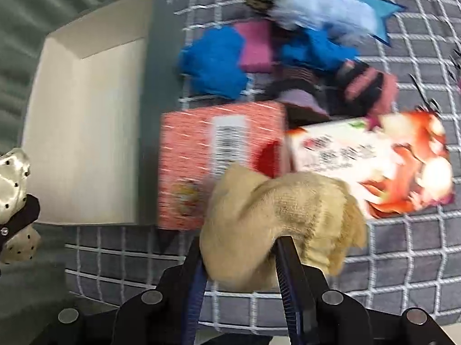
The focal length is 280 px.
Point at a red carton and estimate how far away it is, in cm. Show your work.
Pixel: (202, 141)
Opposite edges: (158, 167), (284, 164)
Size in pixels = √((284 − 158)² + (167 − 164)²) = 126 px
True size ≈ 8.0 cm
Depth = focal length × true size / size in pixels = 280 × 8.0 / 126 = 17.8 cm
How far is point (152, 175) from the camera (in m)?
0.262
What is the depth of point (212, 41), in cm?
28.2
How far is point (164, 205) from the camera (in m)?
0.171
